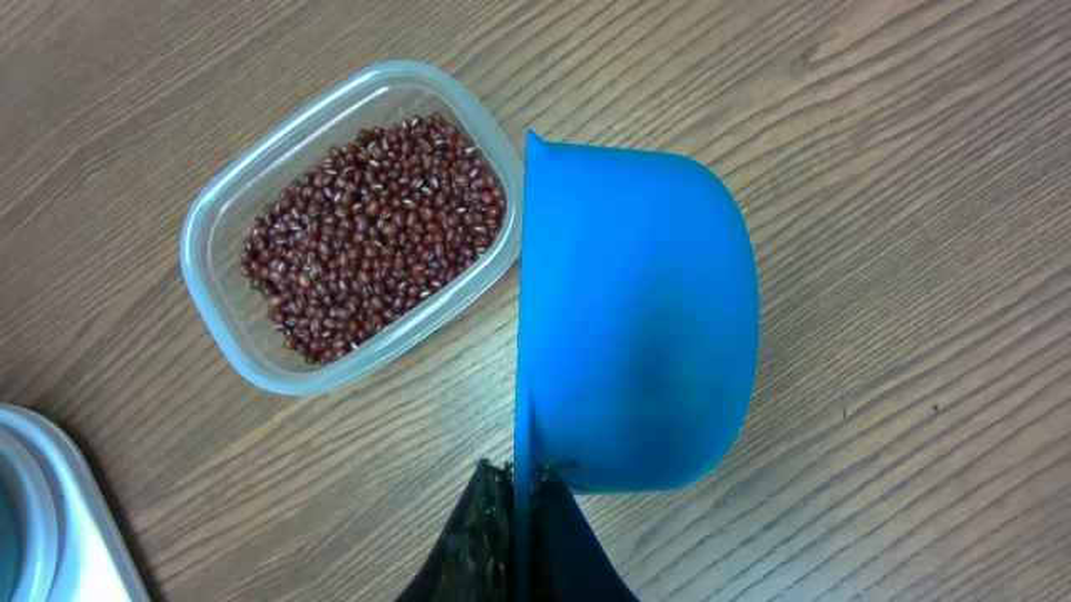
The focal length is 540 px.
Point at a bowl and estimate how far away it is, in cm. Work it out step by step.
Location: (399, 89)
Edges: (212, 336), (495, 124)
Apparent span = √((495 − 212)² + (336 − 124)²) = 354 px
Actual span ≈ 16.1 cm
Depth = focal length × actual span / apparent span = 540 × 16.1 / 354 = 24.6 cm
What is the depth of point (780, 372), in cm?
28.5
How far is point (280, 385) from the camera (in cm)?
24.2
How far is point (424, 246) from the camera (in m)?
0.267
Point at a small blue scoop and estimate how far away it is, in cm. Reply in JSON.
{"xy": [638, 341], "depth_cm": 9.6}
